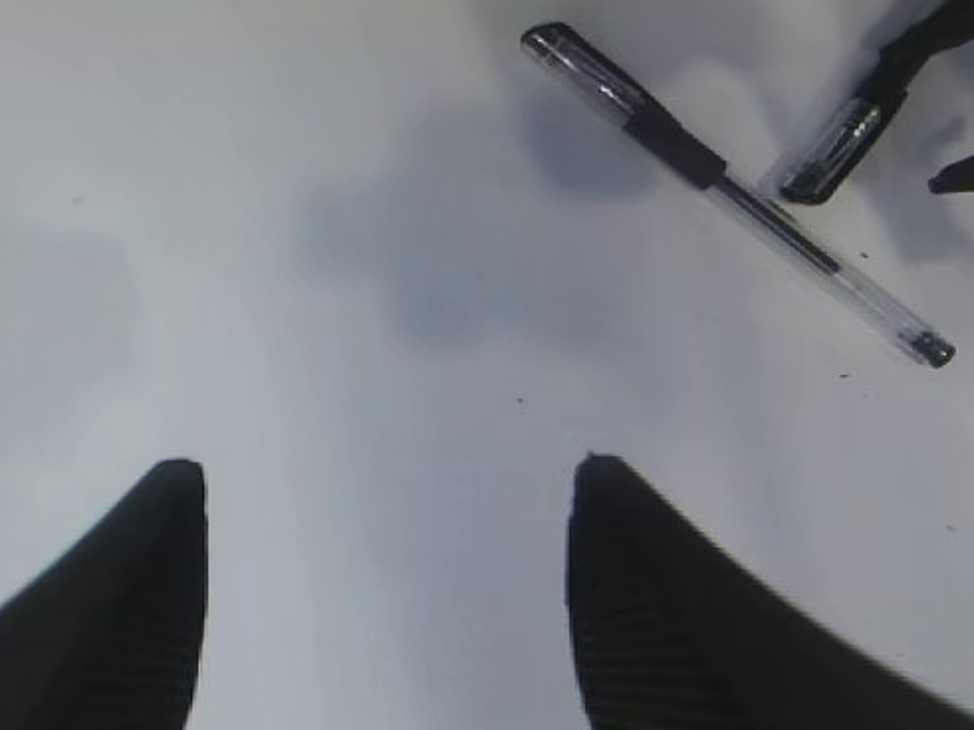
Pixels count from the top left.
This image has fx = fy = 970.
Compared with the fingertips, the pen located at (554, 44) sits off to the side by 4.9 cm right.
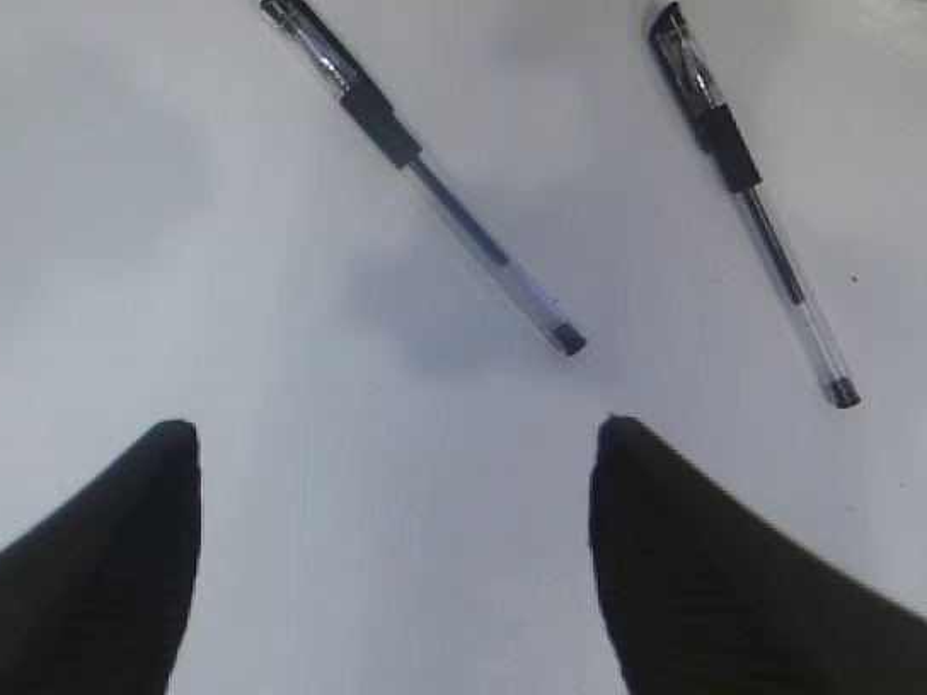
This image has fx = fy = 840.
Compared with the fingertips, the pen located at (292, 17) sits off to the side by 3.2 cm left.
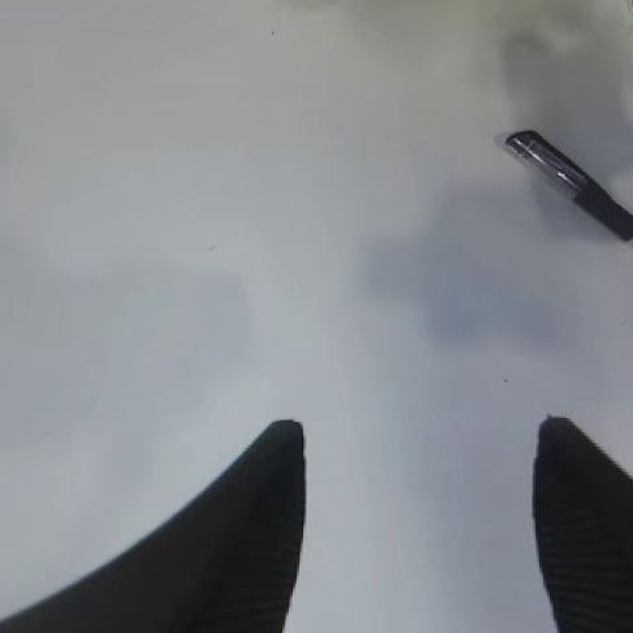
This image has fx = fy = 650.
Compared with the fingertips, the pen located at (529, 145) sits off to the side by 4.9 cm right.
